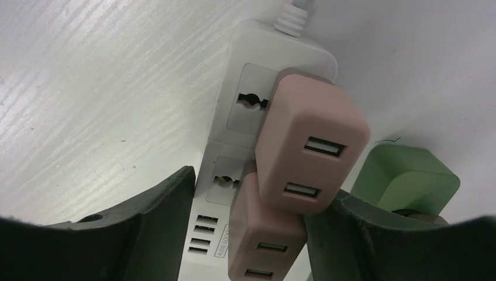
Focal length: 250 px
> What's the spacing between the jaw tips and the white plastic power strip seen at (265, 52)?
7 centimetres.
> Give the lateral move that would center the gripper on the pink USB plug seen at (314, 137).
Right: 2 centimetres.
